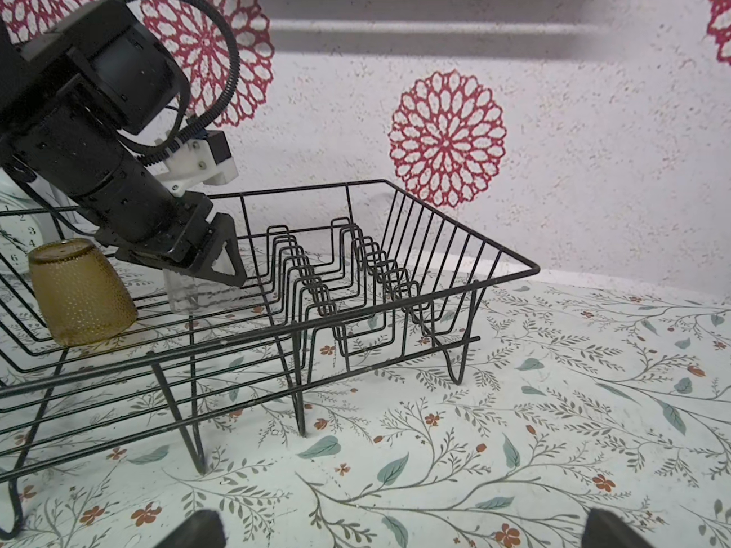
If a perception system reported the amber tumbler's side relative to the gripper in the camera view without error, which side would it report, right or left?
Left

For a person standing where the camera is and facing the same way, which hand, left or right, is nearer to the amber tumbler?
Left

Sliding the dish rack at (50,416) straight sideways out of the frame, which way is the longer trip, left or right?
Right

